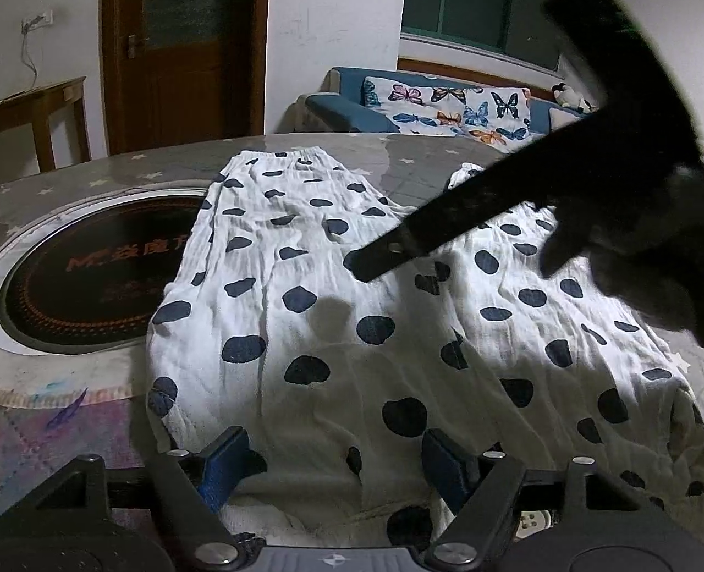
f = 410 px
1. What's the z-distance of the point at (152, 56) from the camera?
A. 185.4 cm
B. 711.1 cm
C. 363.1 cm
A.
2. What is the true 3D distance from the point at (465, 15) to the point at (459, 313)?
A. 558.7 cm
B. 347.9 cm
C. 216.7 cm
B.
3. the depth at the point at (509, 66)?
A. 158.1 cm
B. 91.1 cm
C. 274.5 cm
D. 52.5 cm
C.
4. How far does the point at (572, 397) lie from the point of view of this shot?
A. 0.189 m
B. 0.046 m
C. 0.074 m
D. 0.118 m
A.
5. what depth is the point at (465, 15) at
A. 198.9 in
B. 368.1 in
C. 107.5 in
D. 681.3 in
C.
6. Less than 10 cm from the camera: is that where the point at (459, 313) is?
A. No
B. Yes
A.
